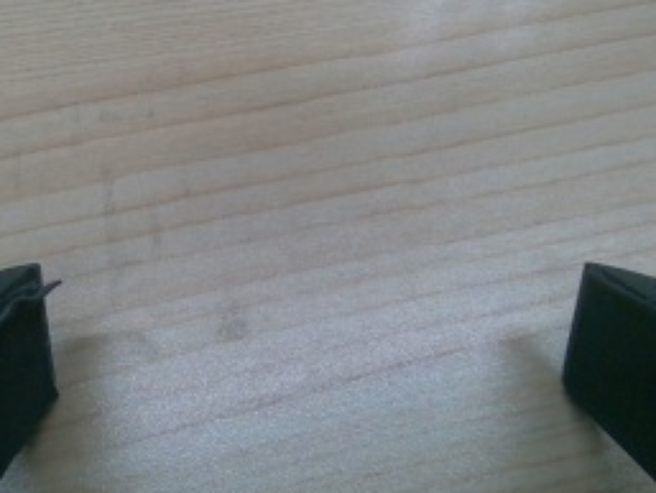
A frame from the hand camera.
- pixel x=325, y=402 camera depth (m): 0.101
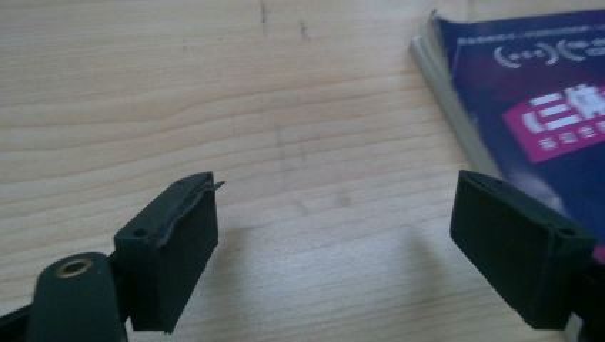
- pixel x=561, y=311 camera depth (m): 0.063
